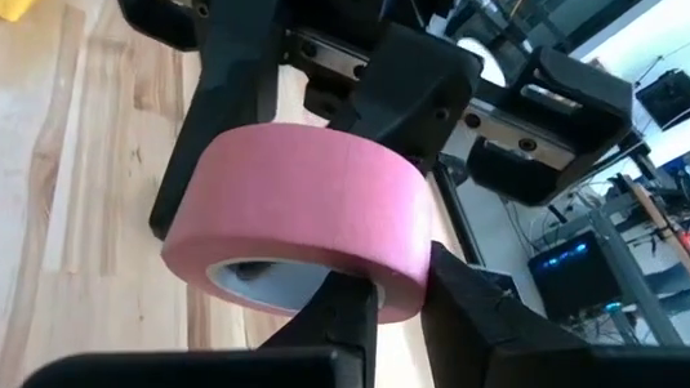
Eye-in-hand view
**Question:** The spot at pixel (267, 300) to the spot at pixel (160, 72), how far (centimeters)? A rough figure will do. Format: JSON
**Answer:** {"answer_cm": 36}

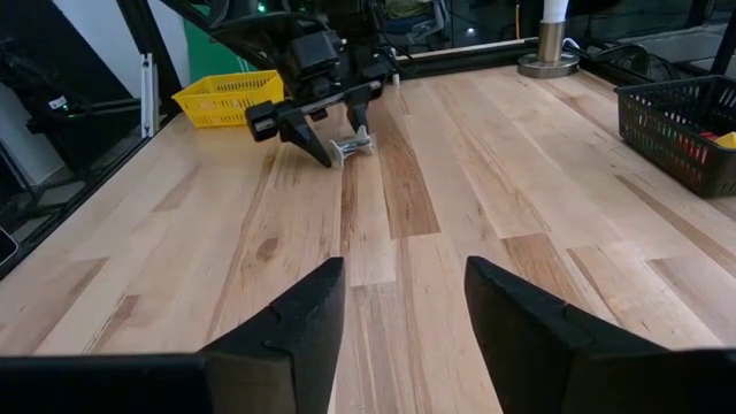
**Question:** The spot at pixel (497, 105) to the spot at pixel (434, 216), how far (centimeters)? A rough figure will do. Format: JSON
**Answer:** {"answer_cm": 28}

